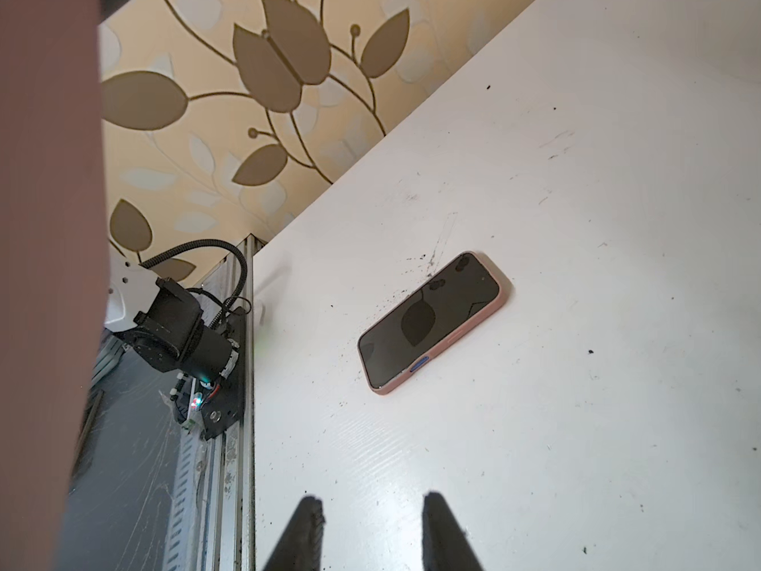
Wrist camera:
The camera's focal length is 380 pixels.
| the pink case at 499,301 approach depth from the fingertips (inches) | 9.0 |
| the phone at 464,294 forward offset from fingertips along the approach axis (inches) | 9.9 |
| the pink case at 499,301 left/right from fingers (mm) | right 114 |
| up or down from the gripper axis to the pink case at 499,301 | down |
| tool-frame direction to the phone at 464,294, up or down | down |
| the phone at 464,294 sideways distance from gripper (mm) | right 90 |
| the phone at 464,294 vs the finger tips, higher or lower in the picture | higher |
